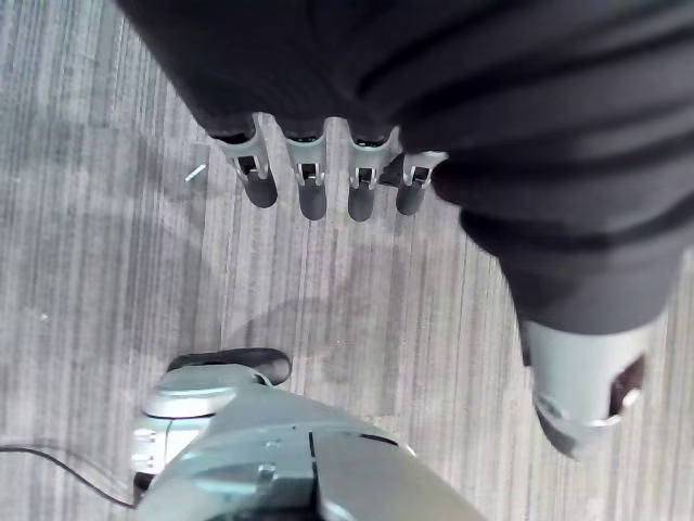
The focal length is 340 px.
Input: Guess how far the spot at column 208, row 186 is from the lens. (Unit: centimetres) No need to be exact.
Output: 55cm from the camera.
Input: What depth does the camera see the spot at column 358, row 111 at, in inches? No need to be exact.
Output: It's about 3in away.
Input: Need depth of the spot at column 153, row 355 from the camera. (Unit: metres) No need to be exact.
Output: 0.54m or so.
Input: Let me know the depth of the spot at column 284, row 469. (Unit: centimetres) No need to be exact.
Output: 11cm, roughly.
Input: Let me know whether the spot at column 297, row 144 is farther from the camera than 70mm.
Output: Yes
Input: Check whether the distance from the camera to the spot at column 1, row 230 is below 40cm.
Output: No
